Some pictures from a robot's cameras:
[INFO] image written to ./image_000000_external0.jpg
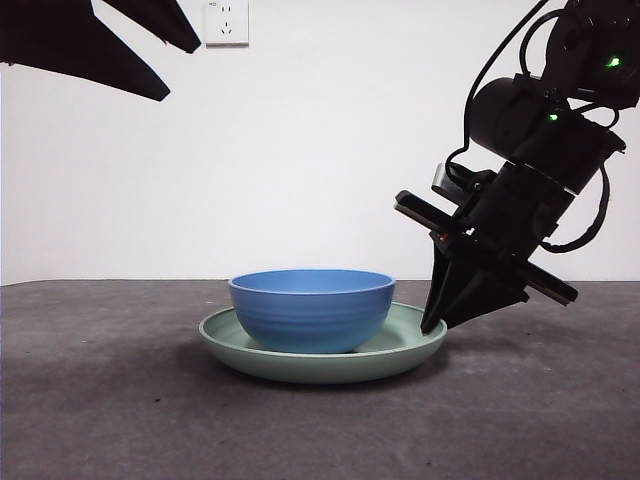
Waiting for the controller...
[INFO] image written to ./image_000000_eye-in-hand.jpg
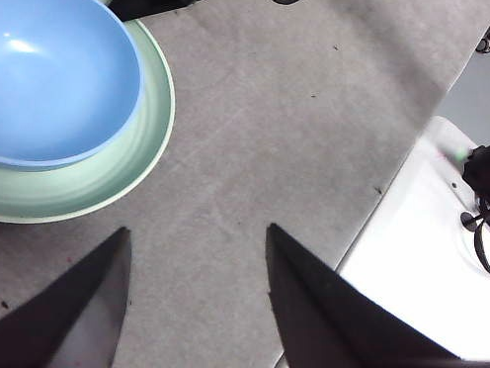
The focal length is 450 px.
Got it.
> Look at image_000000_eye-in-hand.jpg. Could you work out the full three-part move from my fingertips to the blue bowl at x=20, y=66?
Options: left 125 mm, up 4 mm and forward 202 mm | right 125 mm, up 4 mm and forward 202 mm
left 125 mm, up 4 mm and forward 202 mm
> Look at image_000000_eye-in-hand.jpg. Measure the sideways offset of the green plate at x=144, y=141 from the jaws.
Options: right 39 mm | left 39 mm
left 39 mm
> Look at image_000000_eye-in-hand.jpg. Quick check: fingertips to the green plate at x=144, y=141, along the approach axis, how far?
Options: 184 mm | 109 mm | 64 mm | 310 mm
184 mm
